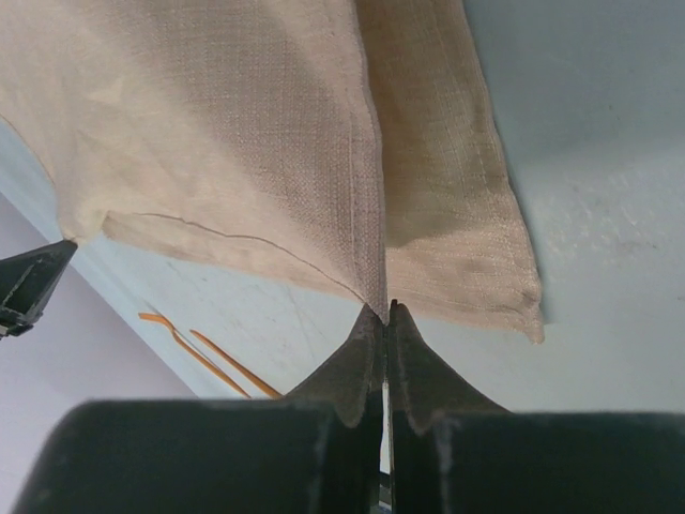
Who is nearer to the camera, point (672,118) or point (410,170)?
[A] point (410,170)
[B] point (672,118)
[B] point (672,118)
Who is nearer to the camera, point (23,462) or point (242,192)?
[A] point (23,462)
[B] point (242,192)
[B] point (242,192)
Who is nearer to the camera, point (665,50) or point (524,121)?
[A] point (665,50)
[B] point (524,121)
[A] point (665,50)
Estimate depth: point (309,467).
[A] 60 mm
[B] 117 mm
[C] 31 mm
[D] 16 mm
[C] 31 mm
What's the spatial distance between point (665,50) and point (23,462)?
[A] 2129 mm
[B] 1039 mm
[B] 1039 mm
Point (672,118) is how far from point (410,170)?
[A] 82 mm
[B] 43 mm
[A] 82 mm
